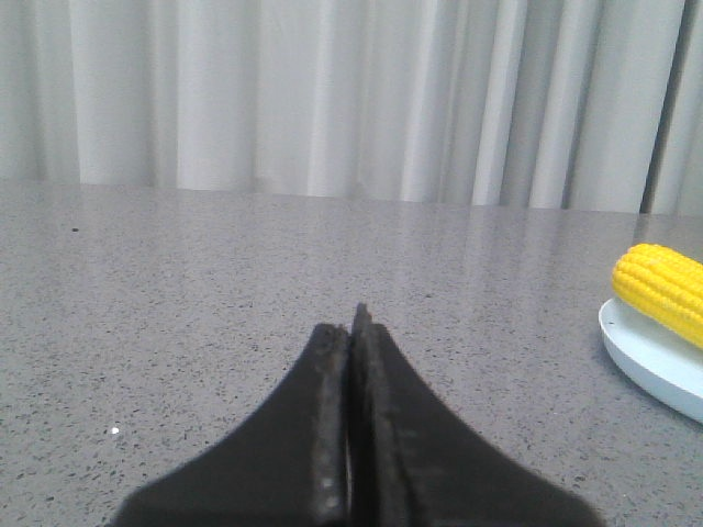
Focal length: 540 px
Which of the corn at pixel 662,290 or pixel 319,154 is the shorter distance from the camera?
The corn at pixel 662,290
Roughly how far is the corn at pixel 662,290 from pixel 14,310 in the actual scene? (in centimetres)
About 43.4 cm
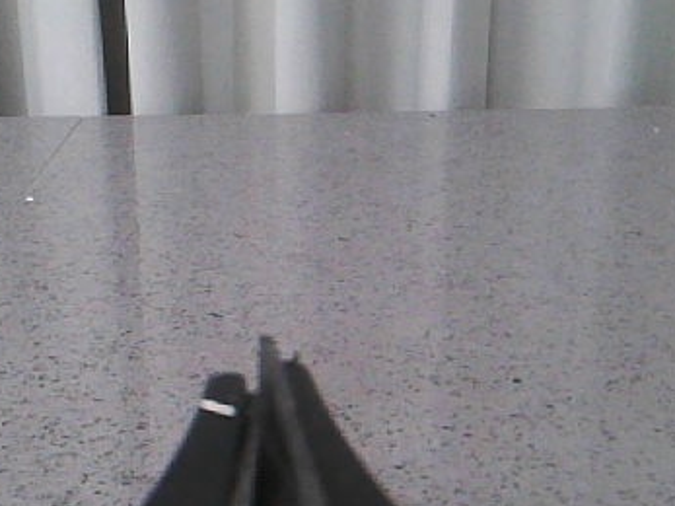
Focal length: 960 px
Which of pixel 602,491 or pixel 47,213 is the shorter distance from the camera?
Pixel 602,491
Roughly how far is pixel 510,306 from pixel 152,306 in the actual scene? (in centimetres)
About 15.4 cm
